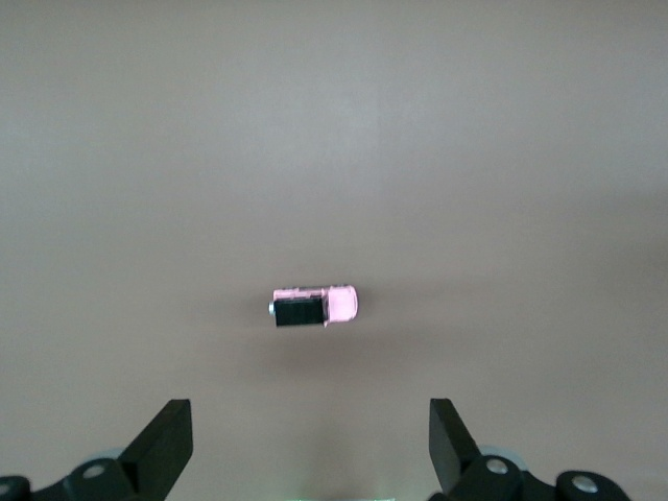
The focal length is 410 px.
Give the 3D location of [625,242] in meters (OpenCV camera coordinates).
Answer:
(0.443, -0.019, 0.616)

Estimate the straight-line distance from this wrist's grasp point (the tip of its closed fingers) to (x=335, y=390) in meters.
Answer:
0.523

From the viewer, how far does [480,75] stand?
581 millimetres

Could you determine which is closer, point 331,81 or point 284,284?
point 331,81

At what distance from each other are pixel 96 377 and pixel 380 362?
18.49 inches

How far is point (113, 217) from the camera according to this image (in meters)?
0.623

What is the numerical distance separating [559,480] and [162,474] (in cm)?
11.6

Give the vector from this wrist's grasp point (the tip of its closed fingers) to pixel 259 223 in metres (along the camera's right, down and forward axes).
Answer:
(-0.109, -0.110, 0.457)

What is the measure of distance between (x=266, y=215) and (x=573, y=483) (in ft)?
1.837

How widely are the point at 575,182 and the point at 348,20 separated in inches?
16.18

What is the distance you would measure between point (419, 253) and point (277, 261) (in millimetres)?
220

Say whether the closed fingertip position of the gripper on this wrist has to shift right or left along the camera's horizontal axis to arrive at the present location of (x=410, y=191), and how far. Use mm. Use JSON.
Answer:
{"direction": "right", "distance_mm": 121}

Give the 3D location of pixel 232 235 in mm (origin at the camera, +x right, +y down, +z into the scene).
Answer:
(-162, -30, 625)

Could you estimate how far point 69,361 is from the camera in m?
0.661

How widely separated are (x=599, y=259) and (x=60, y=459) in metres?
0.950

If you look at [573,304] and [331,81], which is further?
[573,304]

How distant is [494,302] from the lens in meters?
0.634

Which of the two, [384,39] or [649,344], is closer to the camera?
[384,39]

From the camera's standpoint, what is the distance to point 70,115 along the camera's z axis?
59.9cm

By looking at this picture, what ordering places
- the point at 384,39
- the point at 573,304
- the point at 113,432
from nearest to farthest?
the point at 384,39 → the point at 573,304 → the point at 113,432

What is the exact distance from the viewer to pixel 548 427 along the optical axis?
26.23 inches

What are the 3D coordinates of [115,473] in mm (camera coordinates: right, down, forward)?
(-58, 58, 106)

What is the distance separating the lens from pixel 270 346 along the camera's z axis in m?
0.652

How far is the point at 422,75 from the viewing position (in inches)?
22.95

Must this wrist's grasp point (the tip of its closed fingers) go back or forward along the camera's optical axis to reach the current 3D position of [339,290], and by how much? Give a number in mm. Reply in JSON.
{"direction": "forward", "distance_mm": 446}

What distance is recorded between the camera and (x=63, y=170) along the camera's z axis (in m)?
0.612

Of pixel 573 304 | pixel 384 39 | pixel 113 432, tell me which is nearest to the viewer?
pixel 384 39
